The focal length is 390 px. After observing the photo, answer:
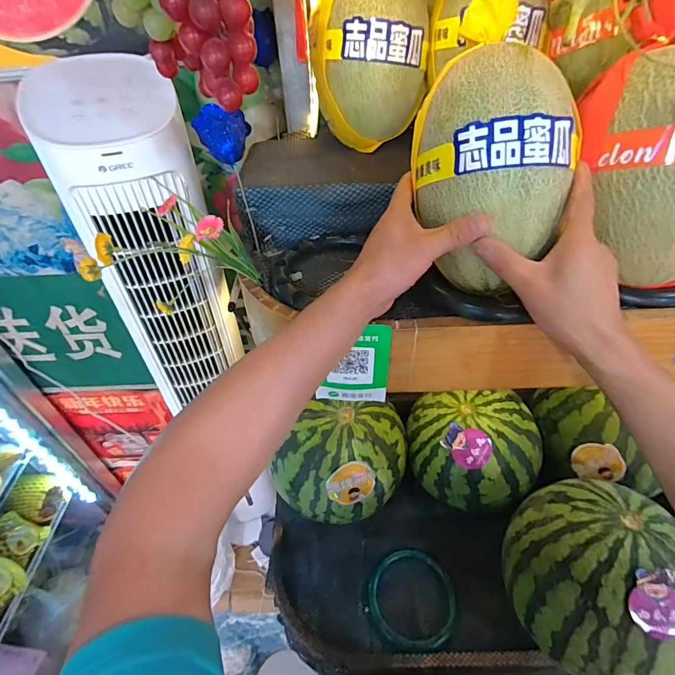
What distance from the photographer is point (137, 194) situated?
1.457ft

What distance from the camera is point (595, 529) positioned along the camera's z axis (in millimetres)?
479

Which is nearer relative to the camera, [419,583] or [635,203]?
[635,203]

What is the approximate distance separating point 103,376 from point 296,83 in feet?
2.873

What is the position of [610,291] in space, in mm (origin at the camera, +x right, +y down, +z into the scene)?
(230, -39, 331)

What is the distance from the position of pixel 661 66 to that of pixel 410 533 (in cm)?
70.9

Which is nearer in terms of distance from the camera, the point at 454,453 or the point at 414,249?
the point at 414,249

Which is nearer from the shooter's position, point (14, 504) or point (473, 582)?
point (473, 582)

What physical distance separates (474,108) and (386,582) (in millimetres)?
684

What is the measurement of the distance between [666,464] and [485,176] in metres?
0.279

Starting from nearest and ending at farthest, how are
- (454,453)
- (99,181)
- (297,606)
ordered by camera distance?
(99,181) < (454,453) < (297,606)

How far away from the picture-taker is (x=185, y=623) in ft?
0.741

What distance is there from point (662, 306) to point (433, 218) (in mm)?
246

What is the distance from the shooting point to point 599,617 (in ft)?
1.468

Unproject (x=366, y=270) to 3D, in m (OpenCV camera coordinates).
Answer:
(0.025, -0.057, 0.332)

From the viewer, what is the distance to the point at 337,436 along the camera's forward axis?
55.9cm

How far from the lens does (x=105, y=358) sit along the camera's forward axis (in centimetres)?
100.1

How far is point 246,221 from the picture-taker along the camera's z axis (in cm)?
47.5

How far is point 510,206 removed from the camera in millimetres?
330

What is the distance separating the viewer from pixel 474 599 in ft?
2.128

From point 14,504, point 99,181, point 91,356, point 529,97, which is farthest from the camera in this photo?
point 14,504

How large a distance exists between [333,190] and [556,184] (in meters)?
0.235

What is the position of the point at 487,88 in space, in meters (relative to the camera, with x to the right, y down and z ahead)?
(0.123, -0.205, 0.322)
